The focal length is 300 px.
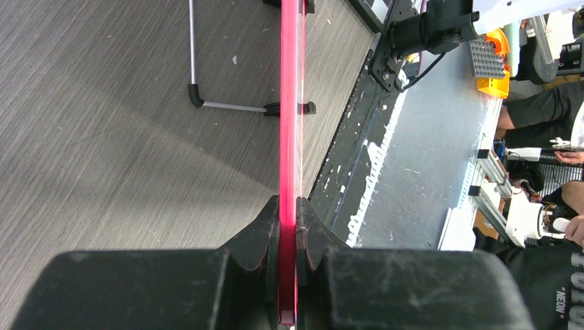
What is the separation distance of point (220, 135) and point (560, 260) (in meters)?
1.034

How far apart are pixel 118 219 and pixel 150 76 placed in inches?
5.75

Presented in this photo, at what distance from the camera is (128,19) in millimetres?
287

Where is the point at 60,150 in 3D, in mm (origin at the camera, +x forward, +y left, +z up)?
(257, 202, 15)

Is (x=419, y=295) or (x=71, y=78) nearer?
(x=419, y=295)

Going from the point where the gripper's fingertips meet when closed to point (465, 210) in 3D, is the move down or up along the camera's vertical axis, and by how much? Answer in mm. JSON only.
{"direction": "down", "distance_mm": 99}

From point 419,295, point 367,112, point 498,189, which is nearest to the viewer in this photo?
point 419,295

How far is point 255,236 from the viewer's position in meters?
0.092

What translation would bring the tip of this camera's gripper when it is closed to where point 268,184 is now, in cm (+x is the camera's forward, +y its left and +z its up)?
(24.4, 2.8, -0.5)

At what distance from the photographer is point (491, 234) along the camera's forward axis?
916mm

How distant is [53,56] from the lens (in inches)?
9.96

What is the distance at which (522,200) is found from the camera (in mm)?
933

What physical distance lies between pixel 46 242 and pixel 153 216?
8.8cm

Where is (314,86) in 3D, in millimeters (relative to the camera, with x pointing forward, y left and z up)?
(441, -34, 120)

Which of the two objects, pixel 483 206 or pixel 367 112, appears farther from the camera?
pixel 483 206

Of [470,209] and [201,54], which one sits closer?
[201,54]

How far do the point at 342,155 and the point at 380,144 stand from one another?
0.103 m

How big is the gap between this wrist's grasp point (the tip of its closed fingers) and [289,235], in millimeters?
57

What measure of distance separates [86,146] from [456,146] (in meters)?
0.762

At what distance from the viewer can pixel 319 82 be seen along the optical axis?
0.447m

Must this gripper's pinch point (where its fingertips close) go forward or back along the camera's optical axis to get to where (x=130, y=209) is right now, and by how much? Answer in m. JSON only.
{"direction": "forward", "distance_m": 0.144}

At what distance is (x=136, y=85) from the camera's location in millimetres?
293

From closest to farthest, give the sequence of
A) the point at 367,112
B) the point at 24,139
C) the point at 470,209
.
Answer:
the point at 24,139 < the point at 367,112 < the point at 470,209

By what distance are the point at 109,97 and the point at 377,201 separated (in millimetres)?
440

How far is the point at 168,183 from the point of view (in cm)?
31.5

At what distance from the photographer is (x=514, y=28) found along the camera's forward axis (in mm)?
810

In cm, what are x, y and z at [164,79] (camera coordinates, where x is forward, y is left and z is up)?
(31.0, 13.3, 9.2)
